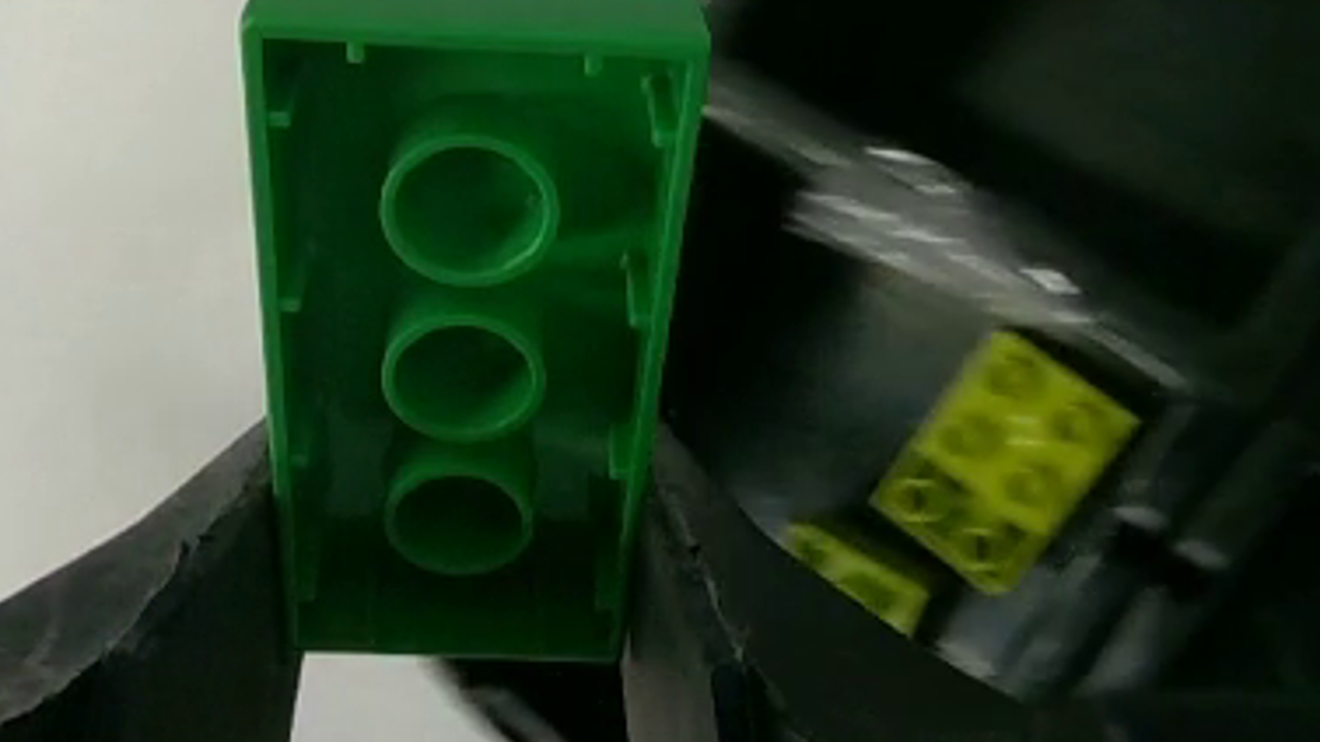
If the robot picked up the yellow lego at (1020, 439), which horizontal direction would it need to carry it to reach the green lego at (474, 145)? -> left
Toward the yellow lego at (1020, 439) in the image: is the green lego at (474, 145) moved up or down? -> down
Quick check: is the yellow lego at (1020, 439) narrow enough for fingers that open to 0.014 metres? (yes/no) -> no
